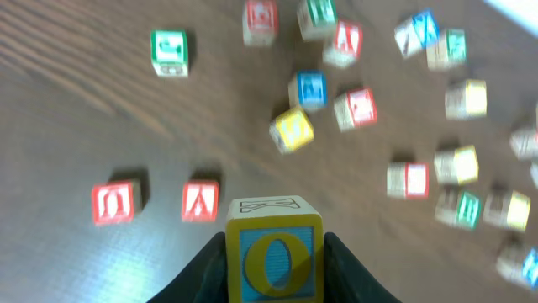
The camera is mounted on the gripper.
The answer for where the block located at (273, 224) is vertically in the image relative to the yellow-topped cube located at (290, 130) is down.
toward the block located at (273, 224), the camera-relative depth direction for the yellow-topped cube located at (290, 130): closer
